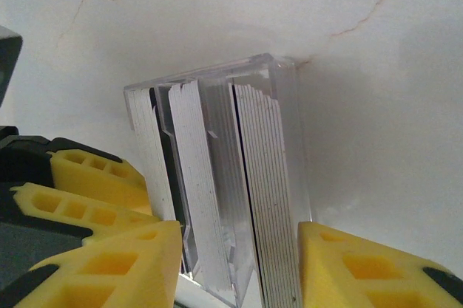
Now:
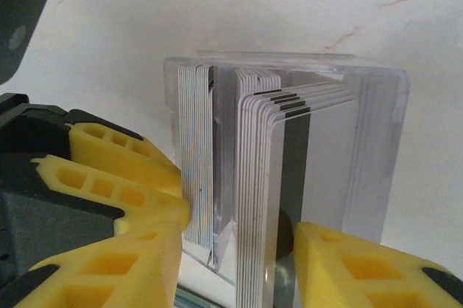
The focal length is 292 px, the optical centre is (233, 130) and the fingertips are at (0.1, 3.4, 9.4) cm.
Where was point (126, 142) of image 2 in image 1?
[104, 166]
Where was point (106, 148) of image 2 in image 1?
[84, 173]
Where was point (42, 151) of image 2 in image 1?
[22, 180]
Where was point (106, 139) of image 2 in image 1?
[85, 164]
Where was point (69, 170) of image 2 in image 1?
[45, 195]
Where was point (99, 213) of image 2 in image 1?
[68, 234]
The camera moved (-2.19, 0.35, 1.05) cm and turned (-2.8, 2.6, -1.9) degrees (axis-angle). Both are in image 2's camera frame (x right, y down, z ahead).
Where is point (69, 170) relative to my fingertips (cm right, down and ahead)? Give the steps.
Same point in image 1: (45, 195)
Lens distortion: small
Corrected for the turn = (45, 195) rotated by (2.8, -2.6, 1.9) degrees = (26, 175)
Shift in x = 26 - 69 = -43 px
Pixels from centre = 26 - 233 = -207 px
Depth = (focal length × move right - pixels from centre × move ahead) / shift = (292 × (-2.19) - (-207) × 1.05) / (-43) = (-639.48 - (-217.35)) / (-43) = -422.13 / (-43) = 9.8 cm
Right of the camera = (x - centre x) × depth / focal length = (69 - 233) × 9.8 / 292 = -5.5 cm
Down from the camera = (y - centre y) × depth / focal length = (170 - 130) × 9.8 / 292 = 1.3 cm
Offset = (right, down, depth) - fingertips = (-5.5, 1.3, 9.8) - (0.1, 3.4, 9.4) = (-5.6, -2.1, 0.4) cm
Between the fingers? no
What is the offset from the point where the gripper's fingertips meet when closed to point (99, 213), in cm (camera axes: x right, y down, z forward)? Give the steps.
Same point in image 1: (68, 234)
Lens distortion: small
Corrected for the turn = (68, 234) rotated by (2.8, -2.6, 1.9) degrees = (50, 215)
Shift in x = 50 - 99 = -49 px
Pixels from centre = 50 - 233 = -183 px
Depth = (focal length × move right - pixels from centre × move ahead) / shift = (292 × (-2.19) - (-183) × 1.05) / (-49) = (-639.48 - (-192.15)) / (-49) = -447.33 / (-49) = 9.1 cm
Right of the camera = (x - centre x) × depth / focal length = (99 - 233) × 9.1 / 292 = -4.2 cm
Down from the camera = (y - centre y) × depth / focal length = (213 - 130) × 9.1 / 292 = 2.6 cm
Offset = (right, down, depth) - fingertips = (-4.2, 2.6, 9.1) - (0.1, 3.4, 9.4) = (-4.3, -0.8, -0.3) cm
Between the fingers? maybe
